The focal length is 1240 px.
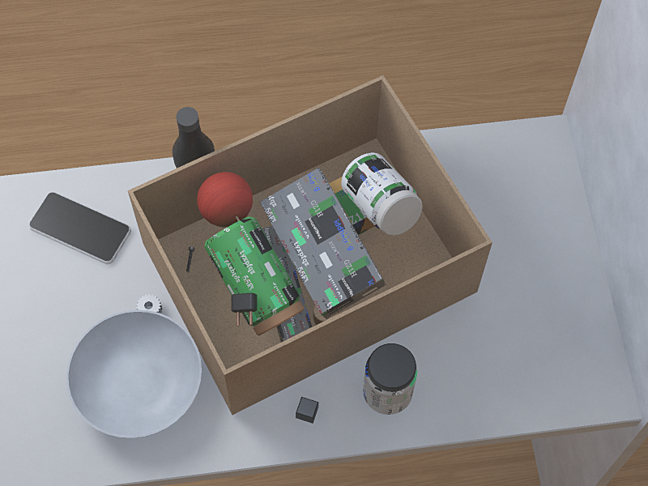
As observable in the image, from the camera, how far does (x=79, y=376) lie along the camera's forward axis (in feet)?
5.665

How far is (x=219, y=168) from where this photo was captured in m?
1.752

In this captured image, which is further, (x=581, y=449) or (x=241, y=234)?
(x=581, y=449)

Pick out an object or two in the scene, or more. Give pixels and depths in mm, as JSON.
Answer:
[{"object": "charger", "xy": [244, 304], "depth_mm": 1651}]

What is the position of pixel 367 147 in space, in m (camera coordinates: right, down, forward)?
(0.067, -0.147, 1.912)

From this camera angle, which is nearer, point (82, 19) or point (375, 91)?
point (375, 91)

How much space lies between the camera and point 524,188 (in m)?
1.887

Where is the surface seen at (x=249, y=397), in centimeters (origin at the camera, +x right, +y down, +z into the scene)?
(-10.3, 21.2, 170.0)

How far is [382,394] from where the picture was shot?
165.1cm

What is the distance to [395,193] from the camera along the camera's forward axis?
1670 millimetres

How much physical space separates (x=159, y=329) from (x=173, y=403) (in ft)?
0.360

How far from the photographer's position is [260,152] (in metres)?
1.773

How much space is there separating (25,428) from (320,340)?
0.435 meters

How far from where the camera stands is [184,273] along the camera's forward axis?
181.9 cm

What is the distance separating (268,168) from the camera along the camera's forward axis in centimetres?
182.7

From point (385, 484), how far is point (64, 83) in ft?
3.846

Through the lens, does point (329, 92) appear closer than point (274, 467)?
No

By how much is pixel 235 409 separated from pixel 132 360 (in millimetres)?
168
